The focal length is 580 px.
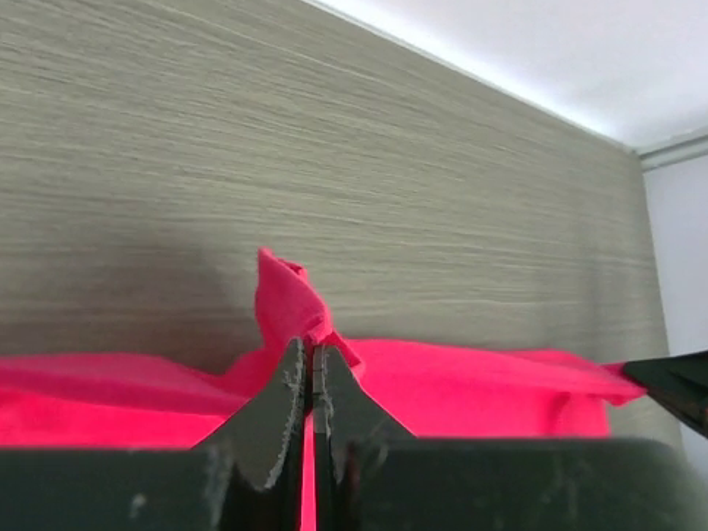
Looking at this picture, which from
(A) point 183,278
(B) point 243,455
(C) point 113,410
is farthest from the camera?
(A) point 183,278

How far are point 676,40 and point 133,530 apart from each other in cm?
60.9

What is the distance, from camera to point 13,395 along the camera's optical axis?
0.215 meters

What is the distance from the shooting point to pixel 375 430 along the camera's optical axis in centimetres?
8.6

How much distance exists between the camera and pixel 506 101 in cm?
55.6

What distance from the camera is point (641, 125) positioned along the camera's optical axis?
0.721 m

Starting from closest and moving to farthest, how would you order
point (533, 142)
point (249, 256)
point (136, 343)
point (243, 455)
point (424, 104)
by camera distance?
point (243, 455) → point (136, 343) → point (249, 256) → point (424, 104) → point (533, 142)

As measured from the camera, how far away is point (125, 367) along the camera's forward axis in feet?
0.815

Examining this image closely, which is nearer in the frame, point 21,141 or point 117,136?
point 21,141

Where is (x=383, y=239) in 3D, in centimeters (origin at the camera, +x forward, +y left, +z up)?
(40.0, -2.0, 1.8)

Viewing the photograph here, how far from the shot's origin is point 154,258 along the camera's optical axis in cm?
27.9

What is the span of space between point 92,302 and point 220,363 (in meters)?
0.072

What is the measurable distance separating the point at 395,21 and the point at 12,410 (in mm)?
373

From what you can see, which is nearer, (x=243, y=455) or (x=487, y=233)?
(x=243, y=455)

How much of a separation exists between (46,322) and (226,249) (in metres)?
0.100

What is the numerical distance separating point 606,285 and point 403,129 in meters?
0.337

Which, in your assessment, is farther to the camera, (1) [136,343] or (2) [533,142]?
(2) [533,142]

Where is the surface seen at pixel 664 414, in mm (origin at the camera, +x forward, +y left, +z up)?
(692, -370, -178)

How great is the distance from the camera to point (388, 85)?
0.433 m

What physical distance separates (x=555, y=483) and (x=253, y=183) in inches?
12.26

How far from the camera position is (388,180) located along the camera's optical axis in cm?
41.3

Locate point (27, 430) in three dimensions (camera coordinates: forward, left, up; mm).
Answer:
(220, 131, -66)

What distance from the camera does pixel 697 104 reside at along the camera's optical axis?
0.669 meters
